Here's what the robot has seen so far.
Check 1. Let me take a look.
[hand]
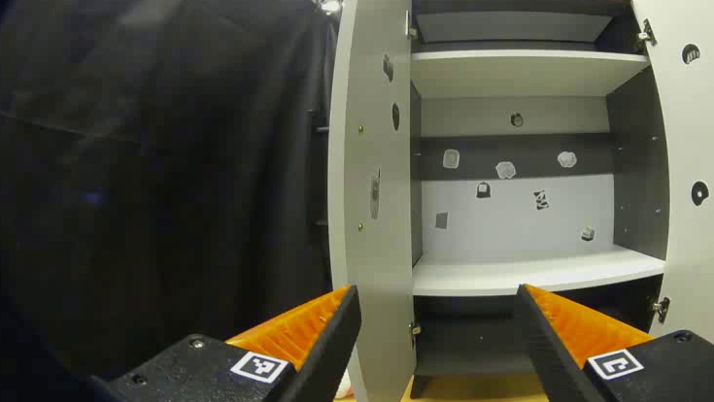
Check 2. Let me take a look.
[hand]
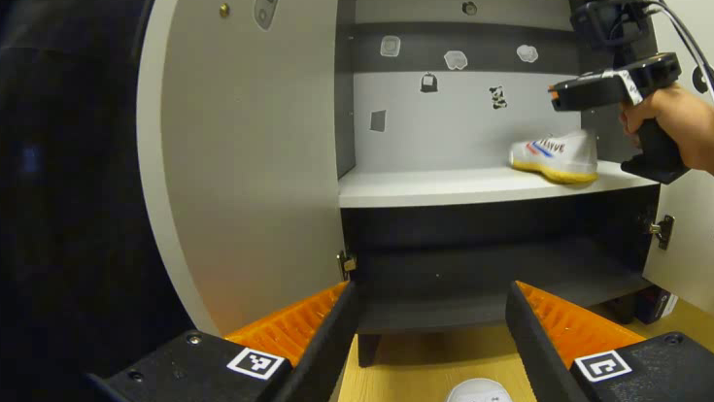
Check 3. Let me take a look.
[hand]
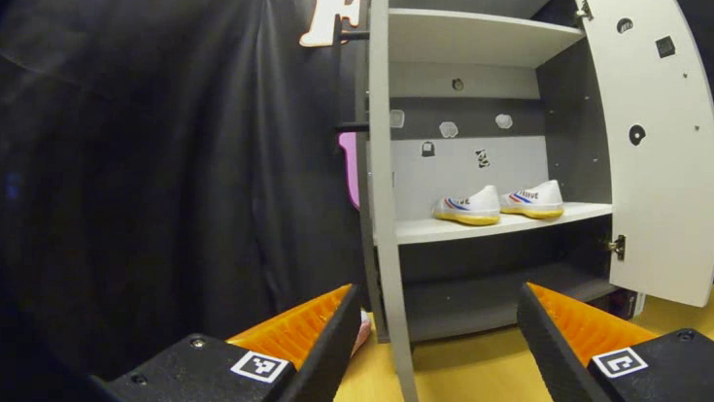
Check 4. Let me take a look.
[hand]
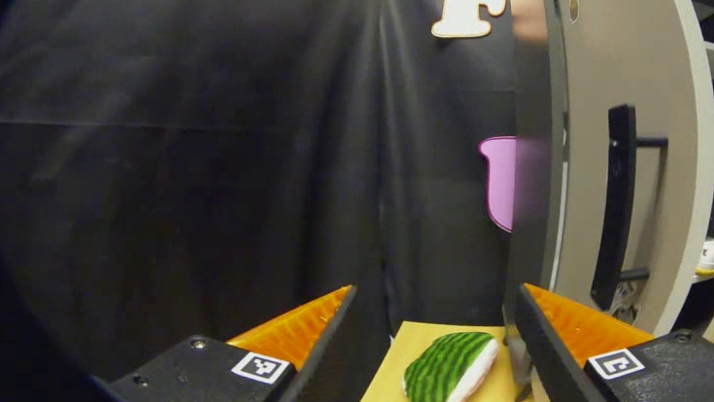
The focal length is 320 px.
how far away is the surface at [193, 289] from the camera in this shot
Approx. 15.9 inches.
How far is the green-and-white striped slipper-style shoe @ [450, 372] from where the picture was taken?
Approx. 18.7 inches.
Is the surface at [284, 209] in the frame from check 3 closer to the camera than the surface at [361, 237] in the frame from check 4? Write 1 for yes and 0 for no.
0
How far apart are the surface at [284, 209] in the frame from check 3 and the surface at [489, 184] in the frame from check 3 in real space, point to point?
Approx. 25.5 inches.
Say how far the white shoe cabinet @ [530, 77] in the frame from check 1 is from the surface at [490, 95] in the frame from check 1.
Approx. 5.8 inches.
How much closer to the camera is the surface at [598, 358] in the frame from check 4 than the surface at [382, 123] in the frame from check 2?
21.5 inches.
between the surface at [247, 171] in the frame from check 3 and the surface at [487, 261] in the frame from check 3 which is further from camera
The surface at [247, 171] in the frame from check 3.
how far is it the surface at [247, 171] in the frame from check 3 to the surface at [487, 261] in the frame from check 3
Approx. 30.8 inches.
